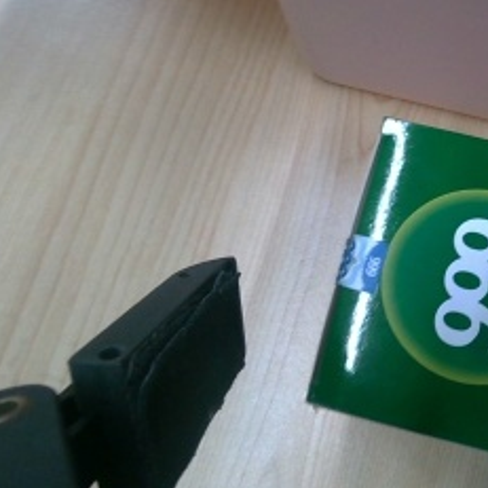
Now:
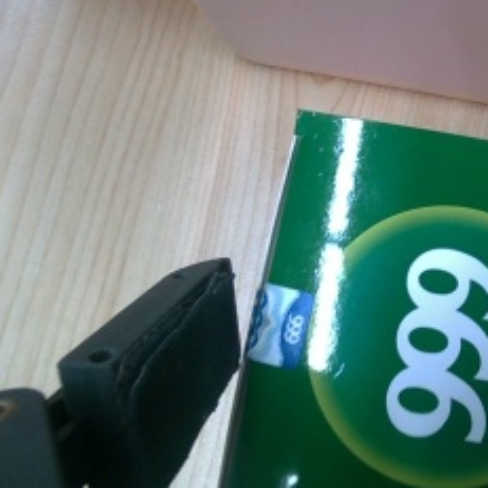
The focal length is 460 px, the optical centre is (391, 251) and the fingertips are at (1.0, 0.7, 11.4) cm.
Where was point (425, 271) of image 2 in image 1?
[467, 233]
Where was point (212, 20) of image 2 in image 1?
[303, 46]
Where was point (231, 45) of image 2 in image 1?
[311, 66]
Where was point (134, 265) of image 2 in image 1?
[221, 235]
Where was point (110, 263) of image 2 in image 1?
[202, 232]
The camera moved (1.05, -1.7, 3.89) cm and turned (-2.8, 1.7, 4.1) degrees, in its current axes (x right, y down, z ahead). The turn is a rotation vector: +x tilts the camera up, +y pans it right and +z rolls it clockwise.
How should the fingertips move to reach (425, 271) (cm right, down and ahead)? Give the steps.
Match in image 1: (467, 233)
Lens distortion: small
Without the rotation = (467, 233) rotated by (2.8, -1.7, -4.1) degrees = (451, 206)
Parallax in y = 206 - 271 = -65 px
Pixels from centre = 206 - 251 = -45 px
Depth = (focal length * move down - pixels from centre * move ahead) / parallax = (460 * (-1.7) - (-45) * 3.89) / (-65) = (-782 - (-175.05)) / (-65) = -606.95 / (-65) = 9.3 cm
Right of the camera = (x - centre x) * depth / focal length = (425 - 391) * 9.3 / 460 = 0.7 cm
Down from the camera = (y - centre y) * depth / focal length = (271 - 251) * 9.3 / 460 = 0.4 cm
Offset = (right, down, depth) - fingertips = (0.7, 0.4, 9.3) - (1.0, 0.7, 11.4) = (-0.3, -0.3, -2.1) cm
Would the fingertips close on that exact spot? yes
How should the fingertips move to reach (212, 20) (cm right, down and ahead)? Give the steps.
Match in image 1: (303, 46)
Lens distortion: small
Without the rotation = (303, 46) rotated by (2.8, -1.7, -4.1) degrees = (271, 25)
Parallax in x = 271 - 212 = 59 px
Pixels from centre = 271 - 391 = -120 px
Depth = (focal length * move right - pixels from centre * move ahead) / parallax = (460 * 1.05 - (-120) * 3.89) / 59 = (483 - (-466.8)) / 59 = 949.8 / 59 = 16.1 cm
Right of the camera = (x - centre x) * depth / focal length = (212 - 391) * 16.1 / 460 = -6.3 cm
Down from the camera = (y - centre y) * depth / focal length = (20 - 251) * 16.1 / 460 = -8.1 cm
Offset = (right, down, depth) - fingertips = (-6.3, -8.1, 16.1) - (1.0, 0.7, 11.4) = (-7.3, -8.8, 4.7) cm
Would the fingertips close on that exact spot? no
